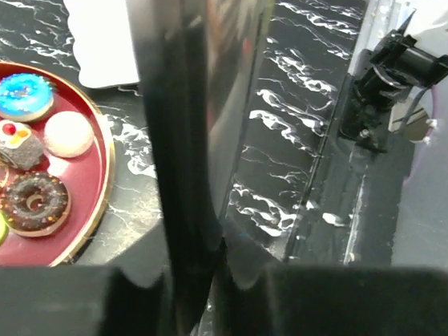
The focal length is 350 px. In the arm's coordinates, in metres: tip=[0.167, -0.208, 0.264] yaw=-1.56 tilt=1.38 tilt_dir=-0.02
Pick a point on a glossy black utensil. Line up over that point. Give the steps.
Glossy black utensil: at (186, 111)
Where the gripper would land: (162, 276)
Offset right in the picture ≈ -0.015 m, ignoring height (the point only appears right of the landing spot because of the viewpoint)
Offset up in the picture ≈ -0.024 m, ignoring height (the point only appears above the landing spot because of the viewpoint)
Picture right, in the arm's axes = (cos(yaw), sin(yaw)) = (cos(-1.56), sin(-1.56)) = (0.011, -1.000)
Picture up, in the arm's axes = (-sin(yaw), cos(yaw)) = (1.000, 0.011)
Move = offset right · picture right + offset up · picture up = -0.015 · (0.011, -1.000) + (-0.024) · (1.000, 0.011) = (-0.024, 0.015) m
Target = tip + move = (0.167, -0.208) + (-0.024, 0.015) = (0.143, -0.193) m
Distance to move = √((-0.024)² + 0.015²) = 0.028 m
Lined up to begin with (within 0.02 m)? 0.028 ≥ 0.02, so no
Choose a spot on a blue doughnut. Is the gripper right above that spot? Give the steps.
Blue doughnut: at (22, 95)
Where the gripper would land: (162, 276)
Offset right in the picture ≈ -0.181 m
Offset up in the picture ≈ 0.196 m
Picture right, in the arm's axes = (cos(yaw), sin(yaw)) = (cos(-1.56), sin(-1.56)) = (0.011, -1.000)
Picture up, in the arm's axes = (-sin(yaw), cos(yaw)) = (1.000, 0.011)
Move = offset right · picture right + offset up · picture up = -0.181 · (0.011, -1.000) + 0.196 · (1.000, 0.011) = (0.194, 0.183) m
Target = tip + move = (0.167, -0.208) + (0.194, 0.183) = (0.361, -0.025) m
Distance to move = √(0.194² + 0.183²) = 0.267 m
Lined up (within 0.02 m)? 0.267 ≥ 0.02, so no
